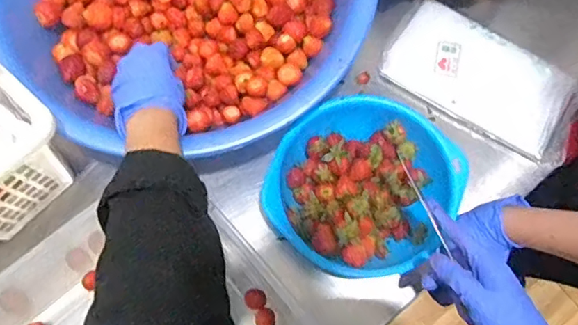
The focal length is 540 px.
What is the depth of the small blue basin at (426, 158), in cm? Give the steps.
Edge pixels: (260, 187), (466, 185)
Real size ≈ 22.2 cm
Apparent size = √((466 - 260)² + (187 - 185)²) = 206 px
Distance from the camera = focal length × real size / apparent size = 540 × 22.2 / 206 = 58.2 cm
